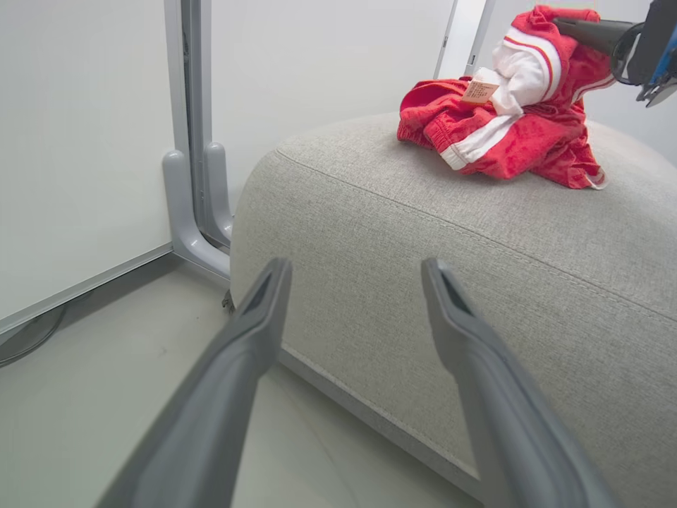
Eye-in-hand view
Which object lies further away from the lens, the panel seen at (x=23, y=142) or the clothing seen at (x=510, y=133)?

The panel.

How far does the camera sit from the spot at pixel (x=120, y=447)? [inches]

Maybe 16.8 inches.

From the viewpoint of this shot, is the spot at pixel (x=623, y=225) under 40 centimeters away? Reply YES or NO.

YES

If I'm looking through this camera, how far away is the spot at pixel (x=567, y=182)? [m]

0.304 meters or so.

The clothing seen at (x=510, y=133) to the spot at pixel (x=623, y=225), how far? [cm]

They're about 12.2 centimeters apart.

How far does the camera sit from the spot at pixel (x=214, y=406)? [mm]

Roughly 64 millimeters.

